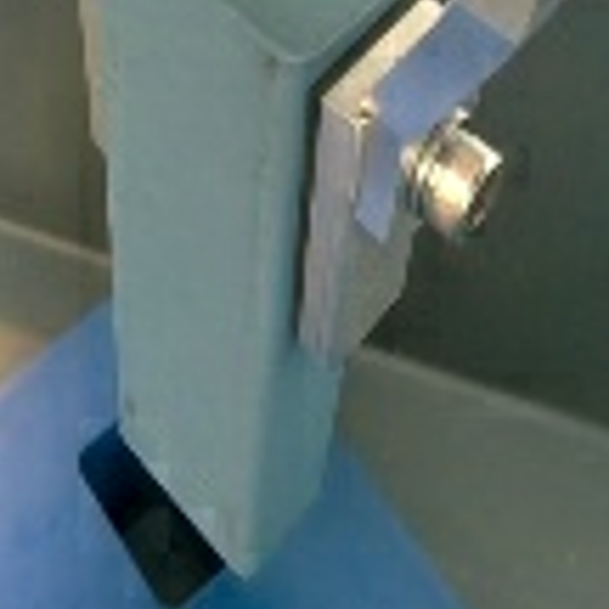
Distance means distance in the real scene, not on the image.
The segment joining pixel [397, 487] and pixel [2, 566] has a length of 13.4cm.
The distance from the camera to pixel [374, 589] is 22.2cm.
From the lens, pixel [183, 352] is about 15.7cm away.
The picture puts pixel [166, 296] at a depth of 15.2cm.
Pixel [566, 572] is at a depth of 28.7cm.
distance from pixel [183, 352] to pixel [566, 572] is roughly 17.7cm
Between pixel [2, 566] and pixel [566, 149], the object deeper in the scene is pixel [566, 149].
